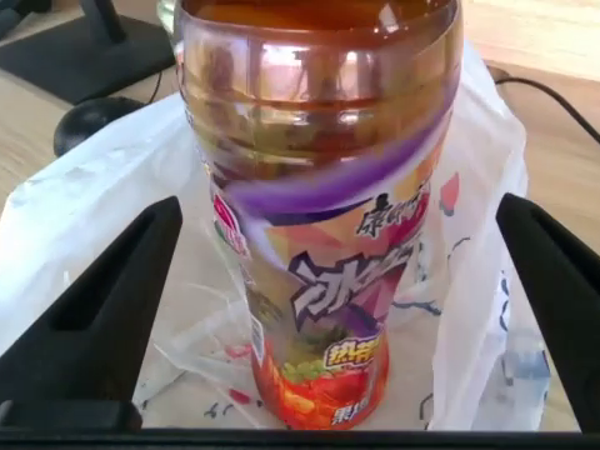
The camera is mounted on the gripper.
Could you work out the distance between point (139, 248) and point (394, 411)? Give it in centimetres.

15.0 cm

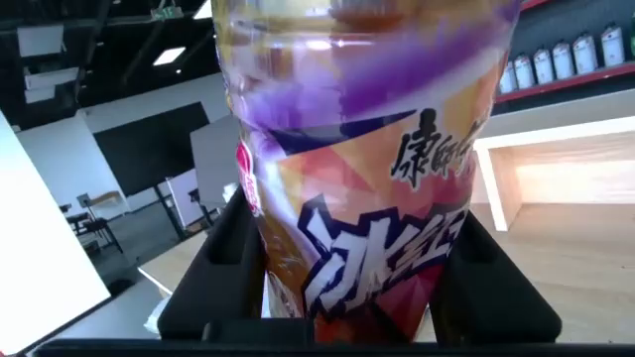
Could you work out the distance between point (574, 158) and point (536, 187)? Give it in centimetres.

6.9 cm

